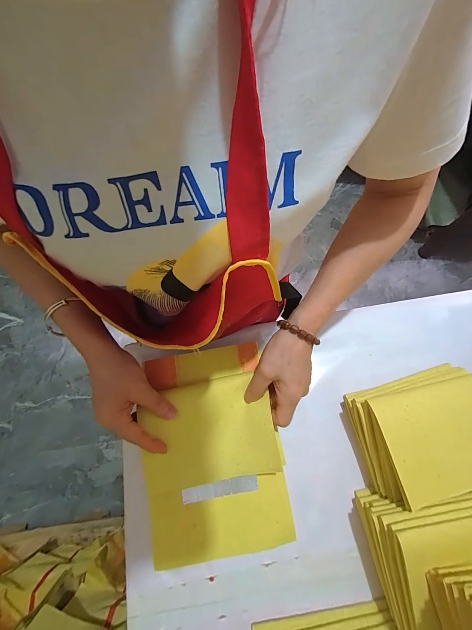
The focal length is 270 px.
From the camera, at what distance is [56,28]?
0.347ft

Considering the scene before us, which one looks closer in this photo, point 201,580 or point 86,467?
point 201,580

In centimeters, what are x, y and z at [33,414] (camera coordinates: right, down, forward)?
(-94.4, 46.3, 125.3)

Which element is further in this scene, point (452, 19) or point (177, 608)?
point (177, 608)

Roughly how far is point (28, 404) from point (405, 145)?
64.18 inches

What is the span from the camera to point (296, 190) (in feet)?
0.534

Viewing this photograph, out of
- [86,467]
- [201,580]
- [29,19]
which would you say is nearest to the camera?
[29,19]

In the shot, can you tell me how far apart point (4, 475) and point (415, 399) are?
1587 mm

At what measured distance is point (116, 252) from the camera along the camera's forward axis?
0.542ft

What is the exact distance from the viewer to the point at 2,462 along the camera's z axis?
3.864 ft

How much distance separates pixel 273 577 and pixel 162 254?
1.289 ft

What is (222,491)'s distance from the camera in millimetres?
310

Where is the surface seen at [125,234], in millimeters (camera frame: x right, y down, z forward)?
(-66, -48, 160)

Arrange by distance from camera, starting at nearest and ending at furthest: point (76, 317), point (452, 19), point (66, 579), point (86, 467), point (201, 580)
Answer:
point (452, 19), point (76, 317), point (201, 580), point (66, 579), point (86, 467)

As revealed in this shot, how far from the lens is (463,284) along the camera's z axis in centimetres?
138.8

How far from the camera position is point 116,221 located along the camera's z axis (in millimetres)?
155

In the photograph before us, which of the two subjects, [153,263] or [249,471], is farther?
[249,471]

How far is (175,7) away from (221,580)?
49.0cm

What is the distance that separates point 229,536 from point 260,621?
0.108 m

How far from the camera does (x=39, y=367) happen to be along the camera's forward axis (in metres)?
1.328

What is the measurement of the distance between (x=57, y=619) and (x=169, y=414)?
23.67 inches

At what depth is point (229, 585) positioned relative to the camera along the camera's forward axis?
1.050 feet

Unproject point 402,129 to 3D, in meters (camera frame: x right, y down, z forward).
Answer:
(0.121, -0.135, 0.196)
